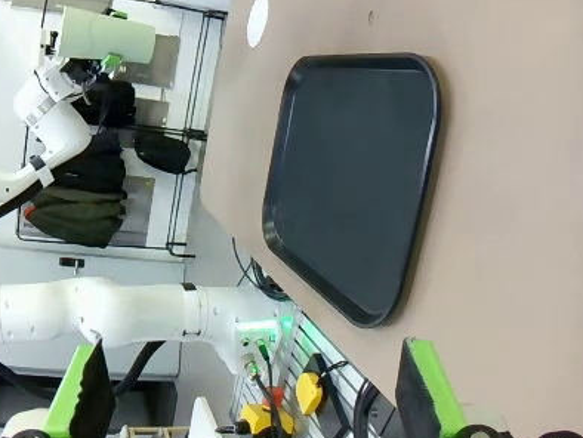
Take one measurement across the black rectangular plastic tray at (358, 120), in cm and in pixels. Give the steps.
Physical span ≈ 26.5 cm
Edge pixels: (327, 299), (371, 54)
Apparent span = √((371 − 327)² + (299 − 54)²) = 249 px
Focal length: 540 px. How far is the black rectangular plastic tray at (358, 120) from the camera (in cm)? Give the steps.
Depth = focal length × physical span / apparent span = 540 × 26.5 / 249 = 57.5 cm
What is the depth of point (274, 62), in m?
0.81
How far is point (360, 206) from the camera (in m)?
0.55
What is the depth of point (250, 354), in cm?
100.5
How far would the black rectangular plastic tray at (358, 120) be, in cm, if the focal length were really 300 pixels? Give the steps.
Depth = focal length × physical span / apparent span = 300 × 26.5 / 249 = 31.9 cm
